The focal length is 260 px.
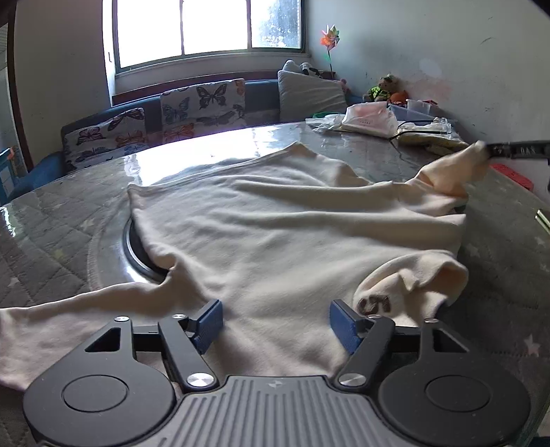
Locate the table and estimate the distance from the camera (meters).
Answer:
(82, 213), 0.292 meters

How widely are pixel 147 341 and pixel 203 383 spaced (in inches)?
1.69

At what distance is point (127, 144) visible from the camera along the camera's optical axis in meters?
1.430

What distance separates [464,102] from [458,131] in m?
0.212

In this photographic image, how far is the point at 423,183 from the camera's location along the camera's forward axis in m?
0.283

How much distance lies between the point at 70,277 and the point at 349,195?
306mm

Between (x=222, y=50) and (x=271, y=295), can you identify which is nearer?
(x=271, y=295)

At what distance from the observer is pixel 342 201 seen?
0.913 ft

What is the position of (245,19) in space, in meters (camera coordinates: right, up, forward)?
(-0.306, 2.157, 2.102)

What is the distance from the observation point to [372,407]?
0.154 ft

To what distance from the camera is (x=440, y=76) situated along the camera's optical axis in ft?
4.257

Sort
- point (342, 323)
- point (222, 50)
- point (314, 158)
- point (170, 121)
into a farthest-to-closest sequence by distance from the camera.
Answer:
point (222, 50) > point (170, 121) > point (314, 158) > point (342, 323)

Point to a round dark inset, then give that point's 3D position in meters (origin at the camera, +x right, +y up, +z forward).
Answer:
(134, 248), at (-0.139, -0.023, 0.230)

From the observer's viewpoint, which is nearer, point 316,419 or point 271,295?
point 316,419

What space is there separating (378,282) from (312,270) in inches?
2.05

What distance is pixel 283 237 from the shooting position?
237 millimetres

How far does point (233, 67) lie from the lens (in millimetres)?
2220

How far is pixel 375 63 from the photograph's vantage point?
5.815ft

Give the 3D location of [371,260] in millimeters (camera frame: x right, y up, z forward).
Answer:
(77, -29, 197)
